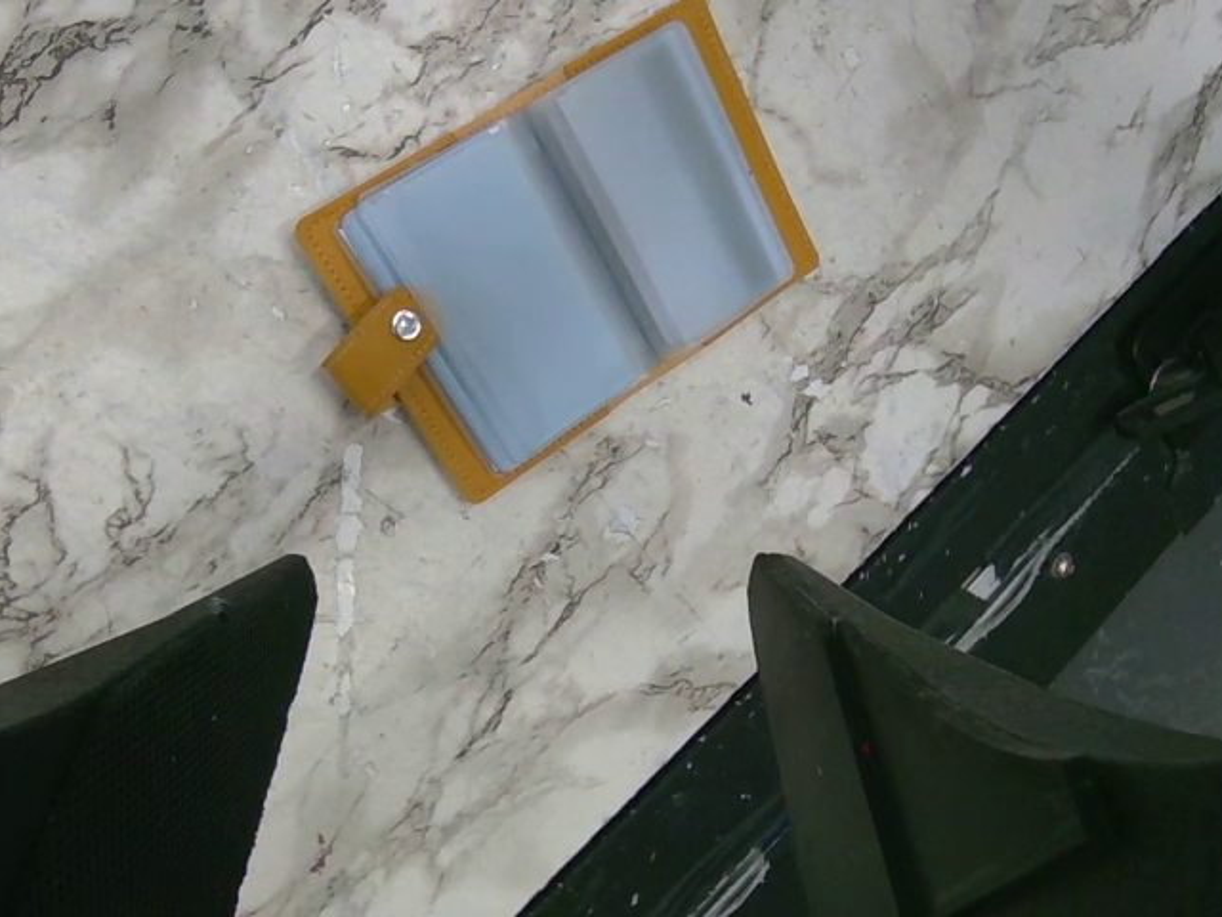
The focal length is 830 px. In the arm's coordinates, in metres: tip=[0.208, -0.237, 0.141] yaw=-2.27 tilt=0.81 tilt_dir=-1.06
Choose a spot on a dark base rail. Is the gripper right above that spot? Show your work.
Dark base rail: at (1091, 497)
Spot straight below the gripper: (404, 476)
Offset right in the image ≈ 0.318 m
Offset up in the image ≈ -0.025 m
Image right, in the arm's axes = (cos(yaw), sin(yaw)) = (cos(-2.27), sin(-2.27)) = (-0.644, -0.765)
Image up, in the arm's axes = (-sin(yaw), cos(yaw)) = (0.765, -0.644)
Move = offset right × image right + offset up × image up = 0.318 × (-0.644, -0.765) + (-0.025) × (0.765, -0.644) = (-0.224, -0.227) m
New position = tip + move = (0.208, -0.237) + (-0.224, -0.227) = (-0.016, -0.464) m
Length of the move = √((-0.224)² + (-0.227)²) = 0.319 m
Lined up (within 0.02 m)? 0.319 ≥ 0.02, so no
